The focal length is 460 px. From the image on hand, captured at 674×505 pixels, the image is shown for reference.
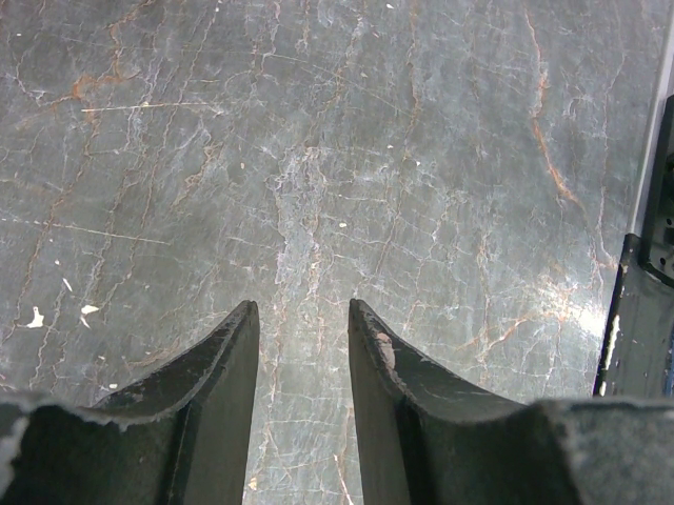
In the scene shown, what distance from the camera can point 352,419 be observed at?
0.27 m

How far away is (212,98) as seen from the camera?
0.29m

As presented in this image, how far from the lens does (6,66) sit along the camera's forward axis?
245 millimetres

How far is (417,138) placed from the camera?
34.0 centimetres

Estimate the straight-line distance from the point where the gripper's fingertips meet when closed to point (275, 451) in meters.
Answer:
0.14

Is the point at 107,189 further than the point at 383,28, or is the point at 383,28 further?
the point at 383,28

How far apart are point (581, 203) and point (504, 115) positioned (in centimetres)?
9.7

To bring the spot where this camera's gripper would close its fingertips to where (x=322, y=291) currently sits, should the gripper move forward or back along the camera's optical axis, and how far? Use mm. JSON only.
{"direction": "forward", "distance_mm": 136}

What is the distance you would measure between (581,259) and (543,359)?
9.2 cm

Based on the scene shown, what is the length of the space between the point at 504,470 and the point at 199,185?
10.16 inches

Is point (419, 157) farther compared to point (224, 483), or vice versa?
point (419, 157)

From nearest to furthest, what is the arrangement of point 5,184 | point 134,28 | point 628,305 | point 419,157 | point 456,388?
point 456,388 → point 5,184 → point 134,28 → point 419,157 → point 628,305

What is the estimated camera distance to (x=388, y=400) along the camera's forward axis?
7.6 centimetres

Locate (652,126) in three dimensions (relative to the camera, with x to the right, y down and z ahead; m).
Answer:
(0.297, -0.119, 0.446)

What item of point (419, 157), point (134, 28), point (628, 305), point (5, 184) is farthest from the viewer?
point (628, 305)

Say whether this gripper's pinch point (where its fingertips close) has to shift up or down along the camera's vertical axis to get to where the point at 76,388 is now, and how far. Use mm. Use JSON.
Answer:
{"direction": "down", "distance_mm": 50}

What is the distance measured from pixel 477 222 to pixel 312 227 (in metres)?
0.13

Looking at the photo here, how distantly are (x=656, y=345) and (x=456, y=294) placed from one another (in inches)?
7.37

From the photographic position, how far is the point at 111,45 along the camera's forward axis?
27.1 centimetres

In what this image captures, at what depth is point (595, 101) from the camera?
42.5cm

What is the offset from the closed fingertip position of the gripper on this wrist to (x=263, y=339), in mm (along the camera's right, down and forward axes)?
(-31, 32, 115)

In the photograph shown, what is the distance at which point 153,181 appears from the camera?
26.1 cm

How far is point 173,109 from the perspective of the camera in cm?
27.6

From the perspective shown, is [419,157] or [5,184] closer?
[5,184]

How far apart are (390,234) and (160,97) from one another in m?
0.17

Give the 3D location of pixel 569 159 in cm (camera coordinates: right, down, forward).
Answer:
(19.5, -7.8, 39.4)

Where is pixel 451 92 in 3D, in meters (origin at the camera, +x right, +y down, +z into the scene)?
(0.089, -0.126, 0.364)
